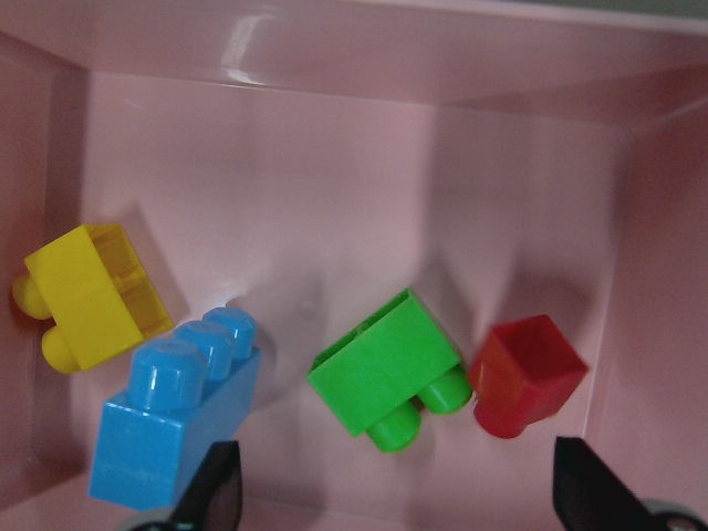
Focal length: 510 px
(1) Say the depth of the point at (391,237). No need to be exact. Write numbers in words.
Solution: twenty-seven centimetres
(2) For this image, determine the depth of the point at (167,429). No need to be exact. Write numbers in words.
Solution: eighteen centimetres
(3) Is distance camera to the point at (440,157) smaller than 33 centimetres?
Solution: yes
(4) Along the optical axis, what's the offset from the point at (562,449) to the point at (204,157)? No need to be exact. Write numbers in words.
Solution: thirteen centimetres
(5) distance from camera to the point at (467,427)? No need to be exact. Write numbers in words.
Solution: twenty-seven centimetres
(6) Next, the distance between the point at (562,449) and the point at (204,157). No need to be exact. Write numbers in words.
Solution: twenty-two centimetres
